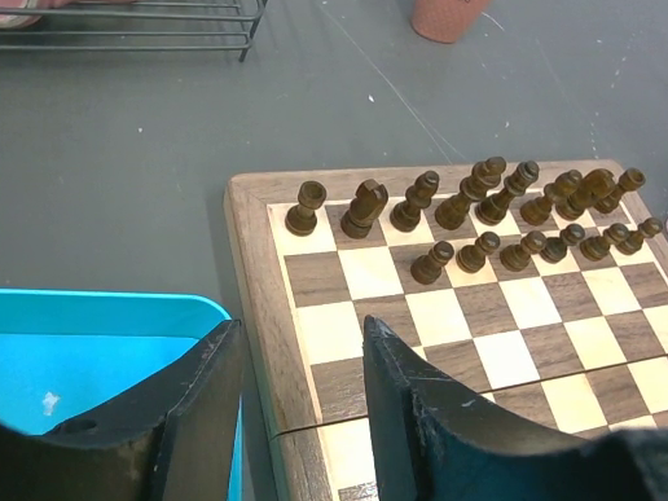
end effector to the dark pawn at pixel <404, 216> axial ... 0.12 m.
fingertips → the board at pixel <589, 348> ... 0.21 m.
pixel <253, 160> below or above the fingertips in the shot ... Above.
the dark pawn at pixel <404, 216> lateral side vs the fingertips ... Right.
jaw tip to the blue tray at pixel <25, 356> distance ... 0.16 m.
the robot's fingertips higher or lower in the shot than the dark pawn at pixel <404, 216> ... Lower.
